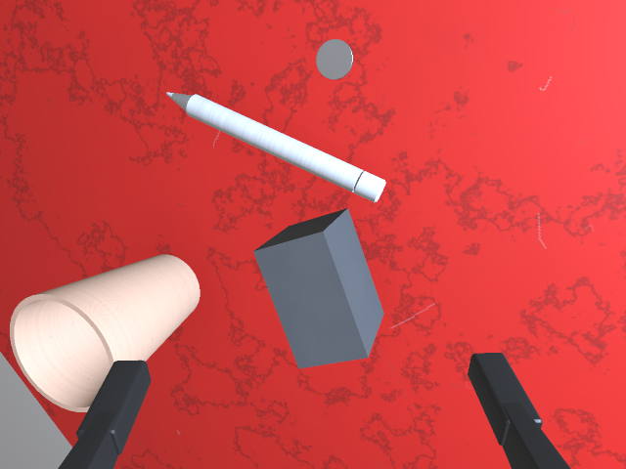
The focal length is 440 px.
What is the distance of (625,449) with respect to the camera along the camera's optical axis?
24.4 cm

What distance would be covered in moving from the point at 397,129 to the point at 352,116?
2.6 centimetres

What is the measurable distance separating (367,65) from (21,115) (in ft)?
0.817

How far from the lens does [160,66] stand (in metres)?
0.267

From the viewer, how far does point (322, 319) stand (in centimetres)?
22.2

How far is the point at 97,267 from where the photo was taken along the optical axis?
1.077ft

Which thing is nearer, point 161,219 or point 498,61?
point 498,61

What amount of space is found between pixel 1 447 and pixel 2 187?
1.827 meters

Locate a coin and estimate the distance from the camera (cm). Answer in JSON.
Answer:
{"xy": [335, 59], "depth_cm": 23.3}

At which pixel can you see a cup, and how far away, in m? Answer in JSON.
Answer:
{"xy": [114, 312], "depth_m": 0.226}

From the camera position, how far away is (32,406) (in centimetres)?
152.7

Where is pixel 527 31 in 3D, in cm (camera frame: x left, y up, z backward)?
(-10.0, 9.5, -20.5)

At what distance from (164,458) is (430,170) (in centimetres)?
31.6

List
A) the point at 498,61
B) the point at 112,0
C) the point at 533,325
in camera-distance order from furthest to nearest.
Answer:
the point at 112,0, the point at 533,325, the point at 498,61

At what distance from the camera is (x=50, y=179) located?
1.046 feet

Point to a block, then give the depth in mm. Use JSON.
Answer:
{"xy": [322, 289], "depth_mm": 217}

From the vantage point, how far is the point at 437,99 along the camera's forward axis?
22.5cm

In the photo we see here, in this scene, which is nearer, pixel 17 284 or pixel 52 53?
pixel 52 53

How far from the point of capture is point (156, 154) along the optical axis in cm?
28.5

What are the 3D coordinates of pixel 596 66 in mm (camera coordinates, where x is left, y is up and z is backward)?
(-130, 77, -201)

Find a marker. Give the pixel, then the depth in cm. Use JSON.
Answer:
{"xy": [282, 146], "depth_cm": 24.3}
